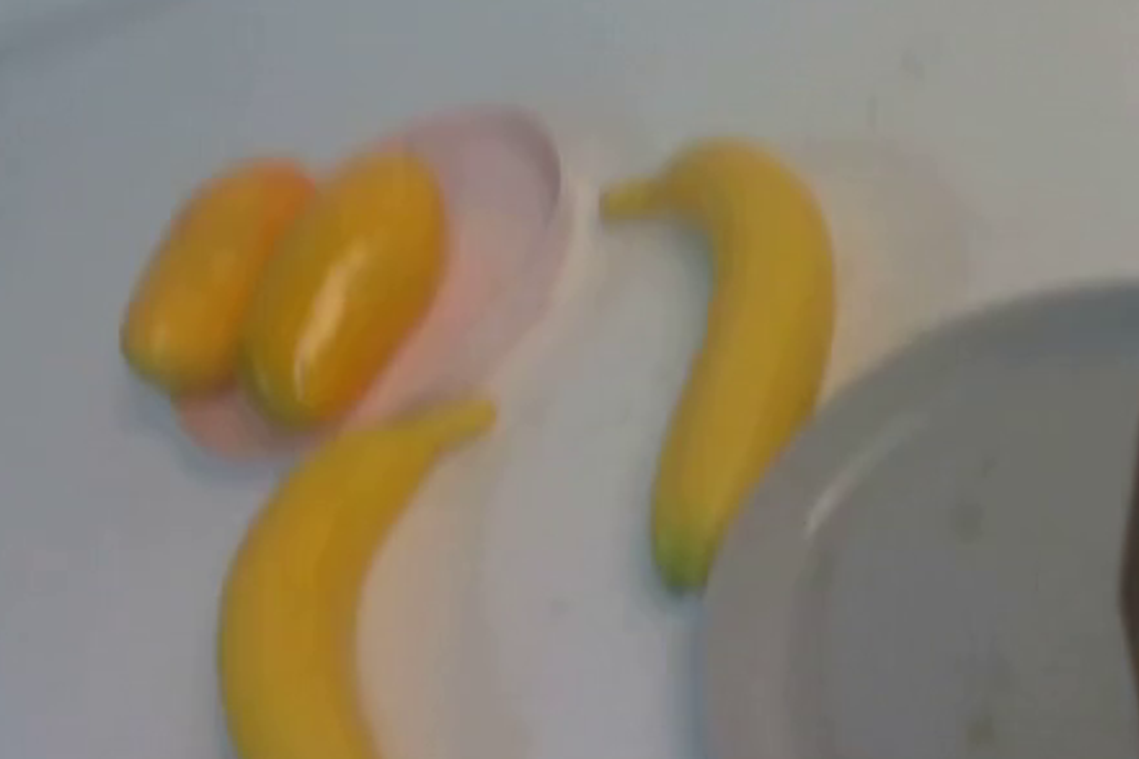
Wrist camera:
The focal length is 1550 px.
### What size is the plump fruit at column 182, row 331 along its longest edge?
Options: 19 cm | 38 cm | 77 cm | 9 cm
9 cm

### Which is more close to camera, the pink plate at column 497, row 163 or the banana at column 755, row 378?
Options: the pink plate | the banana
the banana

